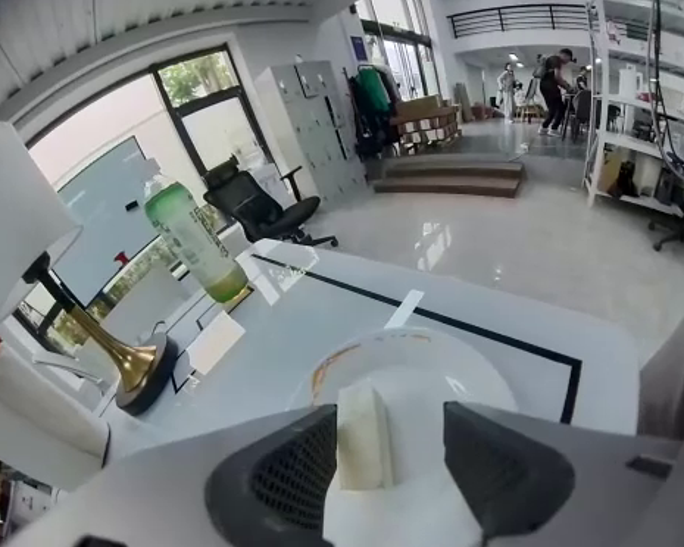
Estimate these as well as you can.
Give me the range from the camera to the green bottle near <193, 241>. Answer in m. 0.28
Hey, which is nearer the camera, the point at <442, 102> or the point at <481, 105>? point at <442, 102>
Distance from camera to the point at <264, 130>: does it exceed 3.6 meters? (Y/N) N
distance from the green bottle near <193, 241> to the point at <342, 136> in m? 3.25
